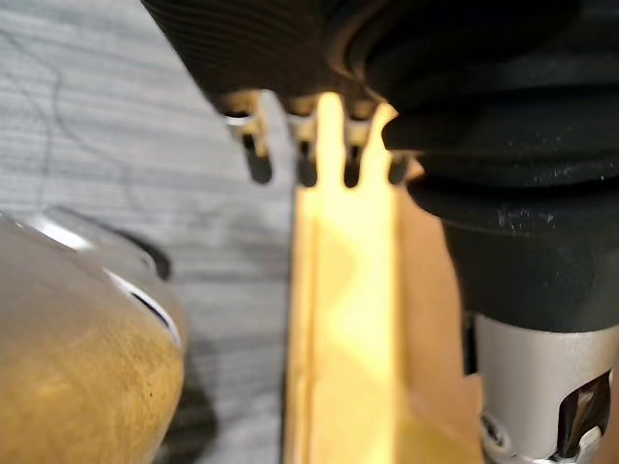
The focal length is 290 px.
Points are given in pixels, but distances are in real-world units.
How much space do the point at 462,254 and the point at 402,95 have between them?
0.040 m

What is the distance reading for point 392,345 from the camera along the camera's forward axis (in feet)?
1.371

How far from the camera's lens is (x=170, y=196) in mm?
500

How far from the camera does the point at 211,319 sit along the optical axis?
1.660 feet

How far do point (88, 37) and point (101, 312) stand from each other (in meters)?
0.572

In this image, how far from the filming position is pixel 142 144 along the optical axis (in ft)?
1.609

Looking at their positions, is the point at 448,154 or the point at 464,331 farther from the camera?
the point at 464,331

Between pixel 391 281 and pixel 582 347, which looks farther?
pixel 391 281

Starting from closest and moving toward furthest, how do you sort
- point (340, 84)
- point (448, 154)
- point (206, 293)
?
point (448, 154) → point (340, 84) → point (206, 293)

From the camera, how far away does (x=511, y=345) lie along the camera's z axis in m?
0.074

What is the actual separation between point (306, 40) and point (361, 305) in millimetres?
371

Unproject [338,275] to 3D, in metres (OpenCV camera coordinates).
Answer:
(0.028, 0.046, 0.398)

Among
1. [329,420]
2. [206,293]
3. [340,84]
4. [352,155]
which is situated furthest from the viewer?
[206,293]

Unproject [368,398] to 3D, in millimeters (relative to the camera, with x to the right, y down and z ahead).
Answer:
(67, 211, 393)

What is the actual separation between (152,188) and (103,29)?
27.4 cm

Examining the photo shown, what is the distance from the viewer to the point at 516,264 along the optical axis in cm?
6.2

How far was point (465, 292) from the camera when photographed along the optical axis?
3.17 inches

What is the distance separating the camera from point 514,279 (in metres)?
0.064

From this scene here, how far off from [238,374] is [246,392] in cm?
3.6

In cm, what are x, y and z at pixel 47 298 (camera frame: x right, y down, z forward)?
(-10.2, 2.1, 11.0)

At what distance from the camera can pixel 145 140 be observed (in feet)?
1.617

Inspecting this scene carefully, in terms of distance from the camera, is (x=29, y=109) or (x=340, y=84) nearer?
(x=340, y=84)

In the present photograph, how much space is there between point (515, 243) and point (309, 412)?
1.224 ft
